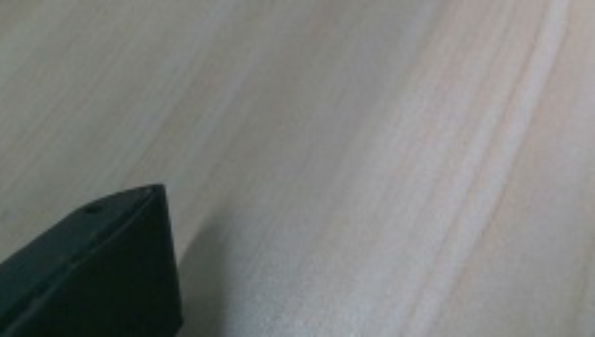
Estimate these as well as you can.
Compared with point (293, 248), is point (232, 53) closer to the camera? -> No
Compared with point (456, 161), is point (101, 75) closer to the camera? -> No
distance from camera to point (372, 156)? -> 11.1 centimeters
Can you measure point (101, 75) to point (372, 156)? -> 6.1 centimeters
